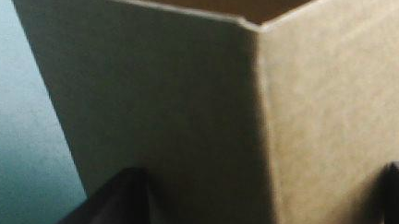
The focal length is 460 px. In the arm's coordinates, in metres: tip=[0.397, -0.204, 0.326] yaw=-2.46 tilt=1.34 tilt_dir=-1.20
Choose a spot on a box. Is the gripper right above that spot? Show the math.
Box: at (341, 110)
Spot straight below the gripper: (268, 196)
Error right in the picture ≈ -0.019 m, ignoring height (the point only appears right of the landing spot because of the viewpoint)
Error up in the picture ≈ -0.004 m
Picture right, in the arm's axes = (cos(yaw), sin(yaw)) = (cos(-2.46), sin(-2.46)) = (-0.777, -0.630)
Picture up, in the arm's axes = (-sin(yaw), cos(yaw)) = (0.630, -0.777)
Move = error right × picture right + error up × picture up = -0.019 × (-0.777, -0.630) + (-0.004) × (0.630, -0.777) = (0.012, 0.015) m
Goal = tip + move = (0.397, -0.204) + (0.012, 0.015) = (0.409, -0.189) m
Distance to move = √(0.012² + 0.015²) = 0.019 m
Lined up (within 0.02 m)? 0.019 < 0.02, so yes
